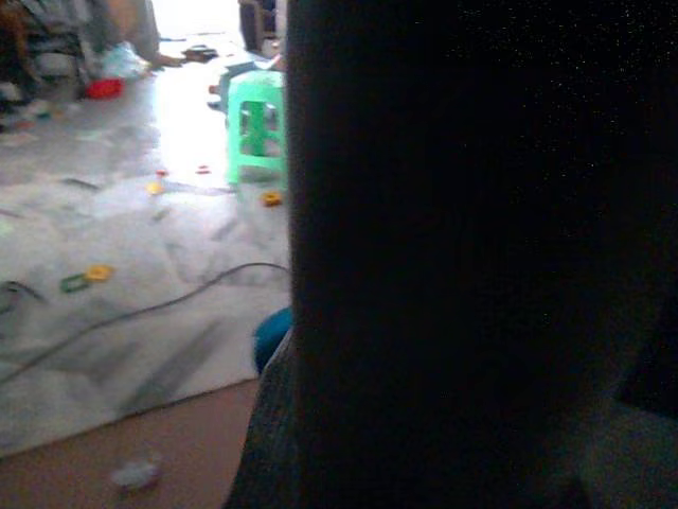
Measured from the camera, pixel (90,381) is 98.7cm away.
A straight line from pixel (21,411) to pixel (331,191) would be 116.0cm long.
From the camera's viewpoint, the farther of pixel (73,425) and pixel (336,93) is pixel (73,425).
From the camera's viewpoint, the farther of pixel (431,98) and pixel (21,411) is pixel (21,411).
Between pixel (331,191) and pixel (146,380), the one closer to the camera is pixel (331,191).
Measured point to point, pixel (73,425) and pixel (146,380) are 16.1cm apart.
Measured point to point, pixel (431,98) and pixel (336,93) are 1.3cm apart.
